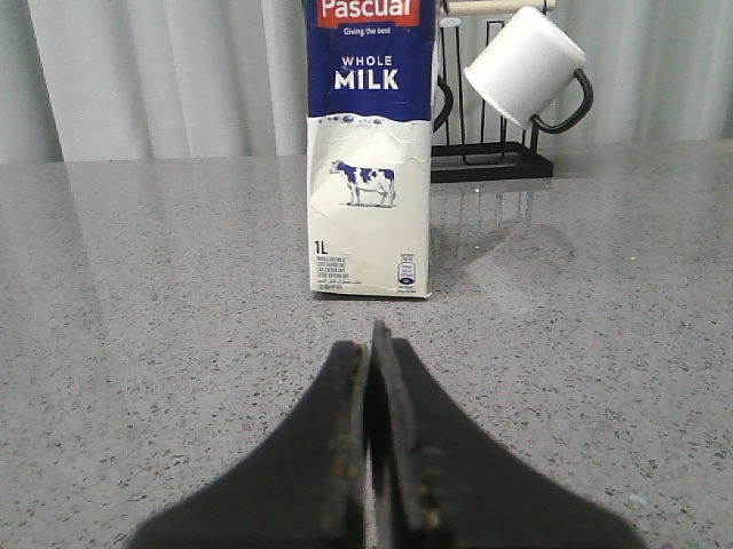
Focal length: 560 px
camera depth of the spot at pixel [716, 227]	44.6 cm
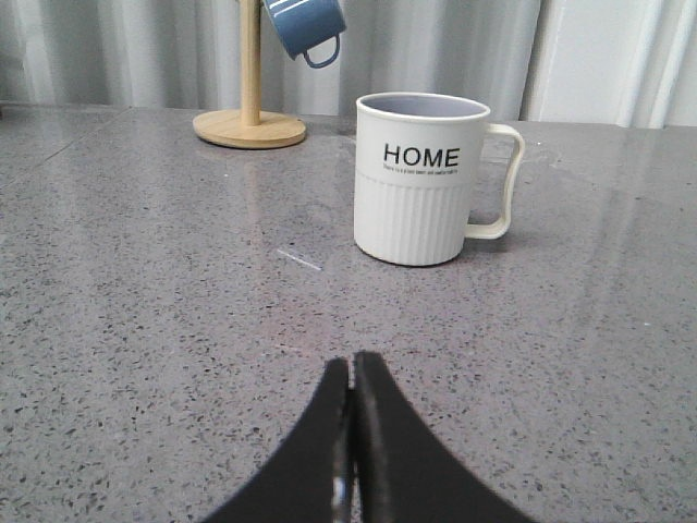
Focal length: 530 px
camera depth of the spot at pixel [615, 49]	75.1 cm
